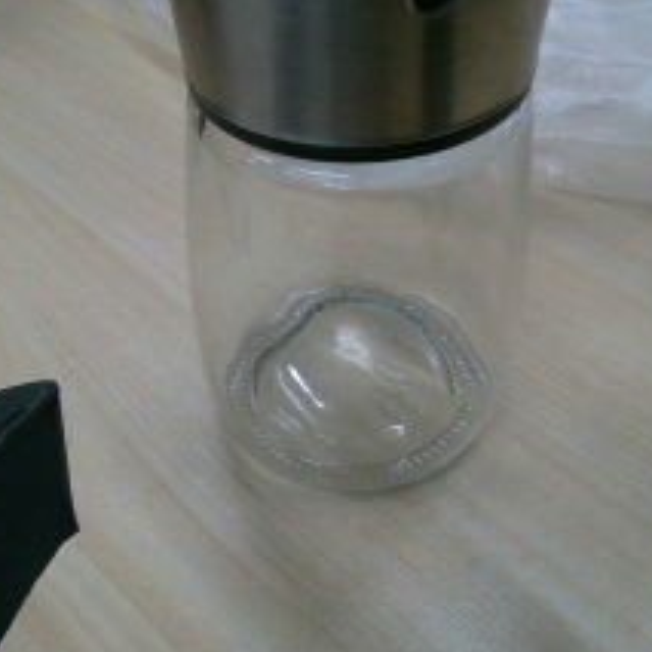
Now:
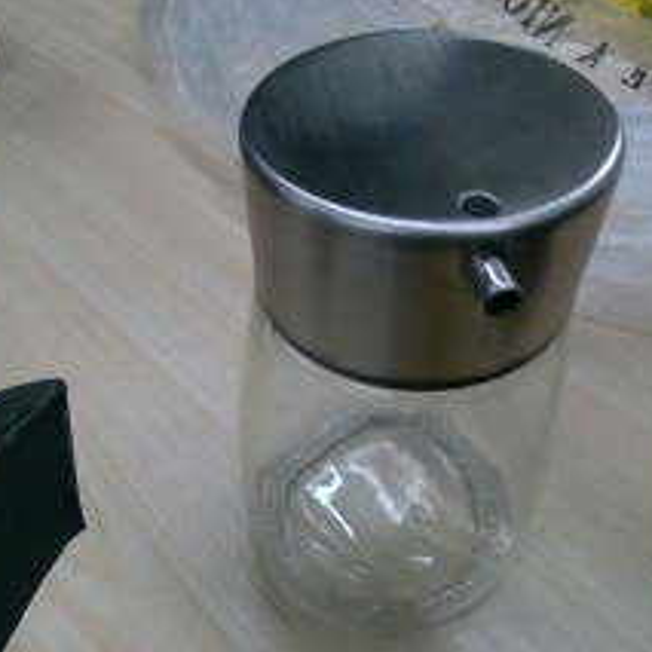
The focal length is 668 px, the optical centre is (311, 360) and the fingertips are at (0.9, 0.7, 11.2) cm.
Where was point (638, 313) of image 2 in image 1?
[622, 184]
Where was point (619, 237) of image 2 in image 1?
[600, 95]
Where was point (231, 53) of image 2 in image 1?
out of view
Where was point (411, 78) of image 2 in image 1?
out of view
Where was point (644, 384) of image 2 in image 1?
[629, 254]
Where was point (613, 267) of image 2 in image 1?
[593, 128]
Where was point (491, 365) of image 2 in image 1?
[441, 122]
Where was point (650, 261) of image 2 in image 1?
[633, 122]
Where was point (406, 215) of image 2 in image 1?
out of view
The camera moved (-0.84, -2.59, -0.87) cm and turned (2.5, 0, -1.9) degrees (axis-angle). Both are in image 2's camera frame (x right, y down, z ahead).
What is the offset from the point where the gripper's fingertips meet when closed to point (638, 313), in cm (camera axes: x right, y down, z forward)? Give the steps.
Same point in image 1: (622, 184)
Lens distortion: small
With the camera's turn undone = (622, 184) rotated by (-2.5, 0, 1.9) degrees = (624, 225)
Parallax in y = 225 − 313 = -88 px
Pixels from centre = 225 − 360 = -135 px
Depth = (focal length × move down − pixels from centre × move ahead) ÷ parallax = (668 × (-2.59) − (-135) × (-0.87)) ÷ (-88) = (-1730.12 − 117.45) ÷ (-88) = -1847.57 ÷ (-88) = 21.0 cm
Right of the camera = (x − centre x) × depth ÷ focal length = (638 − 311) × 21.0 ÷ 668 = 10.3 cm
Down from the camera = (y − centre y) × depth ÷ focal length = (313 − 360) × 21.0 ÷ 668 = -1.5 cm
Offset = (right, down, depth) − fingertips = (10.3, -1.5, 21.0) − (0.9, 0.7, 11.2) = (9.4, -2.2, 9.8) cm
Is that point where the fingertips would close? no
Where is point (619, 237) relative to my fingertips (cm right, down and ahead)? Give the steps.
Same point in image 1: (600, 95)
Lens distortion: small
With the camera's turn undone = (600, 95) rotated by (-2.5, 0, 1.9) degrees = (603, 138)
Parallax in y = 138 − 237 = -99 px
Pixels from centre = 138 − 360 = -222 px
Depth = (focal length × move down − pixels from centre × move ahead) ÷ parallax = (668 × (-2.59) − (-222) × (-0.87)) ÷ (-99) = (-1730.12 − 193.14) ÷ (-99) = -1923.26 ÷ (-99) = 19.4 cm
Right of the camera = (x − centre x) × depth ÷ focal length = (619 − 311) × 19.4 ÷ 668 = 8.9 cm
Down from the camera = (y − centre y) × depth ÷ focal length = (237 − 360) × 19.4 ÷ 668 = -3.6 cm
Offset = (right, down, depth) − fingertips = (8.9, -3.6, 19.4) − (0.9, 0.7, 11.2) = (8.0, -4.3, 8.2) cm
Is that point where the fingertips would close? no
